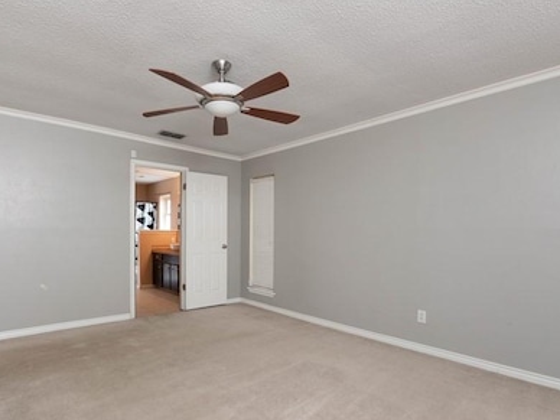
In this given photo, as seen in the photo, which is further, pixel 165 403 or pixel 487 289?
pixel 487 289

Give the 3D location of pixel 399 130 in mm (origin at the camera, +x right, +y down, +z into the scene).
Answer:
(1286, -849, 3939)

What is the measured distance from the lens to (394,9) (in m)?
2.16

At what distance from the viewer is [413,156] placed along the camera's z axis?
12.5 feet

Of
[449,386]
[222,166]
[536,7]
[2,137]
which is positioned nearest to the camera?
[536,7]

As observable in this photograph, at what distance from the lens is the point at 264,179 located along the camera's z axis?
570cm

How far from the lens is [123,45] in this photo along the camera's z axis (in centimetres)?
248

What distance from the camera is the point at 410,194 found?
380 centimetres

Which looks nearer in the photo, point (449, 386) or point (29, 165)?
point (449, 386)

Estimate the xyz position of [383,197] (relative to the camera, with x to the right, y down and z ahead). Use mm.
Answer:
(1159, -132, 4039)

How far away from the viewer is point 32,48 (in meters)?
2.51

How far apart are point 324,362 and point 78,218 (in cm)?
340

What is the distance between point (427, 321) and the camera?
11.7 ft

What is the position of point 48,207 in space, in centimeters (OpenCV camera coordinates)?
(-277, -2, 404)

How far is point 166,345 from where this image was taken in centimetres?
355

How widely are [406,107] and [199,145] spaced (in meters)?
2.90

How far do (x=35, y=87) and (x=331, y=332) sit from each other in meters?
4.03

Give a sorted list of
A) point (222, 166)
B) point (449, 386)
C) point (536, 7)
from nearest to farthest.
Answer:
point (536, 7)
point (449, 386)
point (222, 166)

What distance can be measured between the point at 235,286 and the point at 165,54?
4.05 meters

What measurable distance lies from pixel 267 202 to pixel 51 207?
2.98 m

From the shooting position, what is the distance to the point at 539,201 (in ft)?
9.79

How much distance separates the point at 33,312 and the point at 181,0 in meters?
3.76
